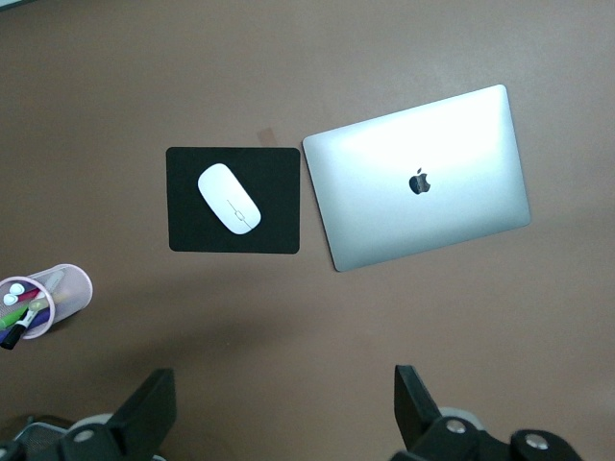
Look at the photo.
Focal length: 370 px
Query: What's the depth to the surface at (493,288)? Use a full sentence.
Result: The camera sees the surface at (493,288) at a depth of 57.5 cm.
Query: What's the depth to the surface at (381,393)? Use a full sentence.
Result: The camera sees the surface at (381,393) at a depth of 60.6 cm.
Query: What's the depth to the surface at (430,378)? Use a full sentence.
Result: The camera sees the surface at (430,378) at a depth of 59.9 cm.
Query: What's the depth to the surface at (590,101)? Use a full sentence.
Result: The camera sees the surface at (590,101) at a depth of 53.1 cm.
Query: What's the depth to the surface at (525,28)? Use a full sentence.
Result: The camera sees the surface at (525,28) at a depth of 52.2 cm.
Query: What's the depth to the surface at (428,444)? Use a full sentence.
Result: The camera sees the surface at (428,444) at a depth of 9.7 cm.
